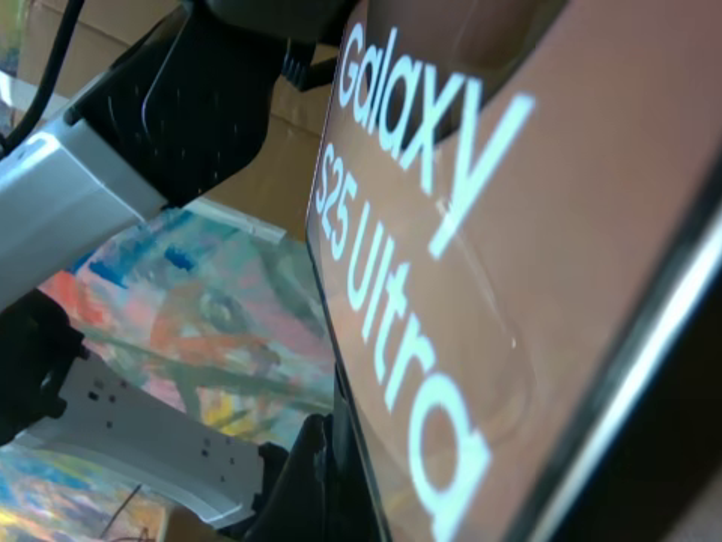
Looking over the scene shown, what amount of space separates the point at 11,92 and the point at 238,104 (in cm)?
83.8

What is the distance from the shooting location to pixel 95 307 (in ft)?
3.44

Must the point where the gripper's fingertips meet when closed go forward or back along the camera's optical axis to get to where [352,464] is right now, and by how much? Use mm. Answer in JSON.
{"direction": "back", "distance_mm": 23}

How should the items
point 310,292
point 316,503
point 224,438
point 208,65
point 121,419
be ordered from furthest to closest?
point 310,292
point 224,438
point 121,419
point 208,65
point 316,503

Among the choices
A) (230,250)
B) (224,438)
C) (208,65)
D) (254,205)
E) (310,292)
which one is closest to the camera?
(208,65)

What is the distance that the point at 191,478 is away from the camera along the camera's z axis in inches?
14.66

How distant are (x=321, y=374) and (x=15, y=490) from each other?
1.00 m

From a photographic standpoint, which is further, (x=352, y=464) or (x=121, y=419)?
(x=121, y=419)

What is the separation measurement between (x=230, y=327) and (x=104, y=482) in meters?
0.72

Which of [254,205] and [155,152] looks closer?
[155,152]

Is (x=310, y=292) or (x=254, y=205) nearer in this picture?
(x=254, y=205)

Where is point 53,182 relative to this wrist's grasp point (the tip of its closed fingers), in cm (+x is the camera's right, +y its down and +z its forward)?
(-11.5, -6.9, 8.8)

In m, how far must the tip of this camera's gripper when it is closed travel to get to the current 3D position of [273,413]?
1.25

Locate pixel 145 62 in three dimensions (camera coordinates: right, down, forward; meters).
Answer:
(-0.073, -0.070, 0.161)

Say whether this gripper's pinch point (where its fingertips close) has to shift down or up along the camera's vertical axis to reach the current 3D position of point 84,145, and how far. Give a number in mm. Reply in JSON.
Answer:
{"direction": "up", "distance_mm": 80}

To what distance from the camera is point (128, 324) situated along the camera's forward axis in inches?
42.54

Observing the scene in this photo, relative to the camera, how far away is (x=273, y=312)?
109.3 cm

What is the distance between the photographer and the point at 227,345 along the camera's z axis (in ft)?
3.73

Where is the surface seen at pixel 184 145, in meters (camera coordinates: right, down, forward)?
(-0.064, -0.045, 0.172)

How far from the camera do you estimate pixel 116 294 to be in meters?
1.03

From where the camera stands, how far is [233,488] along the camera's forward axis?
1.299 ft

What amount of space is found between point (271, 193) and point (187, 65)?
770mm

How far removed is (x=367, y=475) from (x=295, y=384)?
119.9cm

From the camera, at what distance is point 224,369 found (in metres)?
1.18

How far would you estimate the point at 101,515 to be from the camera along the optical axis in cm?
147.1

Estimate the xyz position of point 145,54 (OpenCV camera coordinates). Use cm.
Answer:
(-7.3, -7.3, 16.0)

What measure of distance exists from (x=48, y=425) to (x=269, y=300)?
78.0 cm
